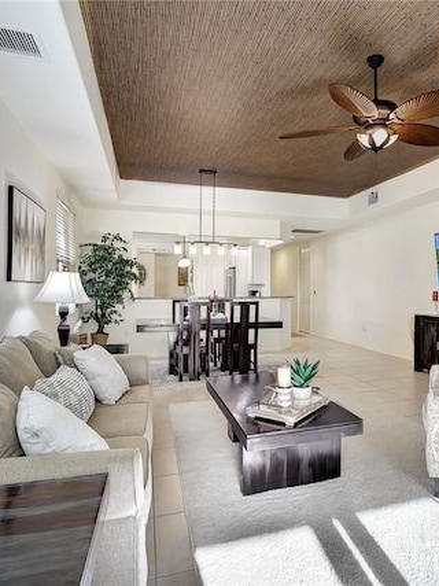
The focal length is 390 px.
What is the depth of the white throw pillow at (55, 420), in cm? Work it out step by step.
Endpoints: (17, 439), (104, 439)
Physical size ~ 33.0 cm
Size in pixels = 104 - 17 = 87 px
Depth = focal length * physical size / size in pixels = 390 * 33.0 / 87 = 147.9 cm
